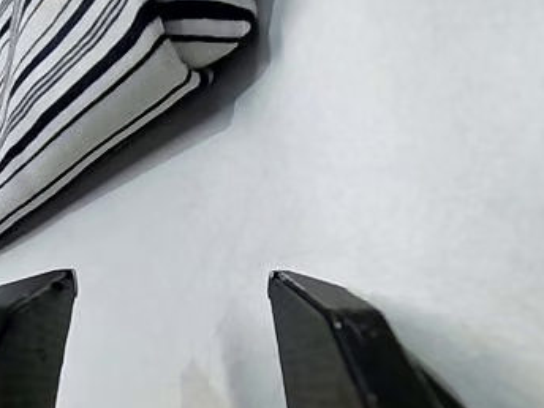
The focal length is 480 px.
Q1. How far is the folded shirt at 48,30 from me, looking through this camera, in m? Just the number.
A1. 0.158

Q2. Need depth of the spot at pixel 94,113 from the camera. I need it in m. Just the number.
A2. 0.142

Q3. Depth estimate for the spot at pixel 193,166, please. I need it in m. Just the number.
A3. 0.134

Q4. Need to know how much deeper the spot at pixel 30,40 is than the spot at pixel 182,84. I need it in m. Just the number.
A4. 0.033

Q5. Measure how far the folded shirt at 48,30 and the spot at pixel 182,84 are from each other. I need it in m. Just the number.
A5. 0.062

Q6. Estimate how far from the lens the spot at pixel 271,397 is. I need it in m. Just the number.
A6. 0.102

